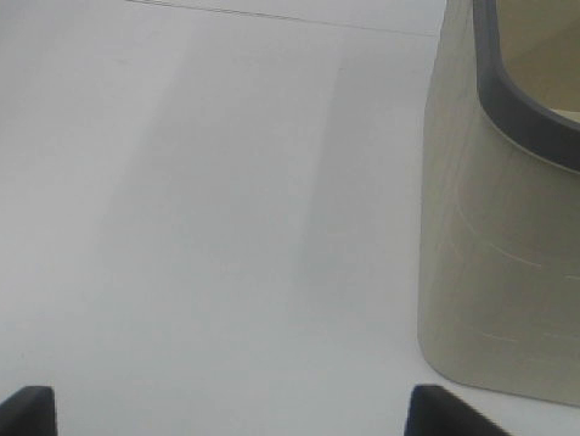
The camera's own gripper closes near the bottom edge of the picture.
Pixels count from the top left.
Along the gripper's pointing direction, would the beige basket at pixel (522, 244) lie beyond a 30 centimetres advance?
no
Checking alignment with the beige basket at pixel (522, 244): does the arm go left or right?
right
